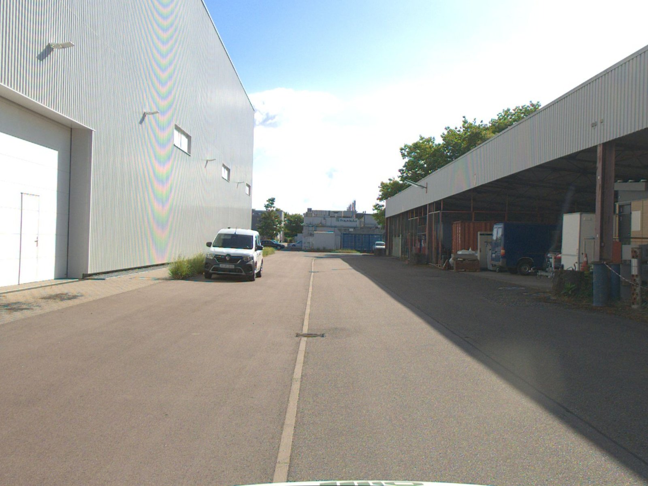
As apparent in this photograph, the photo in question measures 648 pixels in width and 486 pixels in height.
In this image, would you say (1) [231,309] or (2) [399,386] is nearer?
(2) [399,386]

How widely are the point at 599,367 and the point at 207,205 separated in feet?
117

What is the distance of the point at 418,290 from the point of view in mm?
20422

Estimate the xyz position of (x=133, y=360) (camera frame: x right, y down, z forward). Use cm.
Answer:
(-235, 138, 813)

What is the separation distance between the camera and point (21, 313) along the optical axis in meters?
11.8

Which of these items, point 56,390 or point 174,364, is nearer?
point 56,390

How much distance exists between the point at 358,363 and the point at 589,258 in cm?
1041

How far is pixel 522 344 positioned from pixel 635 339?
1.92 metres

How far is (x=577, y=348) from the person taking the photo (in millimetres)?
9298

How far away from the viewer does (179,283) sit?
20696 millimetres

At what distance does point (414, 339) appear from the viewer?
413 inches

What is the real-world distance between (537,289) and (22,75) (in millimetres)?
15301

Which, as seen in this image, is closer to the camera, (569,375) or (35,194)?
(569,375)

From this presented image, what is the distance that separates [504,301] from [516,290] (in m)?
4.11

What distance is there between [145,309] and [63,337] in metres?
4.08

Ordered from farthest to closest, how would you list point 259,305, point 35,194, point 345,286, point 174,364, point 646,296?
point 345,286 → point 35,194 → point 259,305 → point 646,296 → point 174,364

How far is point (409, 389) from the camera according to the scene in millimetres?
6938

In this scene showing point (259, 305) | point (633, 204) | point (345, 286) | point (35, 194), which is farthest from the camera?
point (345, 286)

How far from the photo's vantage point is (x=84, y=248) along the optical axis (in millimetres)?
20281

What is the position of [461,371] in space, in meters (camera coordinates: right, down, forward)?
(1.63, 1.46, 7.74)

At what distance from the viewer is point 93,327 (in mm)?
10727

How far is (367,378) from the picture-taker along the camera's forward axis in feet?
24.9

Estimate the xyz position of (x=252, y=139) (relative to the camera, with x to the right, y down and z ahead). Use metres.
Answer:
(-7.50, -10.36, 69.04)
